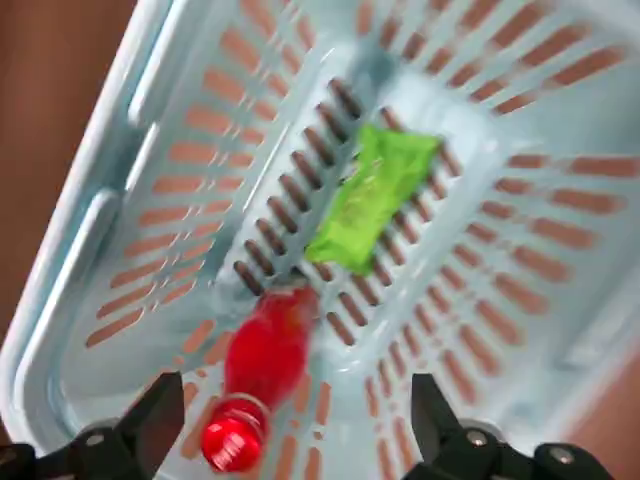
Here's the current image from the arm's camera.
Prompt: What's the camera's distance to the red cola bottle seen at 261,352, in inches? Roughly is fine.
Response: 8 in

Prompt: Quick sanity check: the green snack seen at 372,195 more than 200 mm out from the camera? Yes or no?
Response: Yes

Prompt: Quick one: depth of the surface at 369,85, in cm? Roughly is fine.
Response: 31 cm

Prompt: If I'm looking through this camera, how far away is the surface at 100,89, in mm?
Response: 330 mm

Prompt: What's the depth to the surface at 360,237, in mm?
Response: 299 mm

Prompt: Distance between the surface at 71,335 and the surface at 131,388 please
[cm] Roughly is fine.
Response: 6 cm

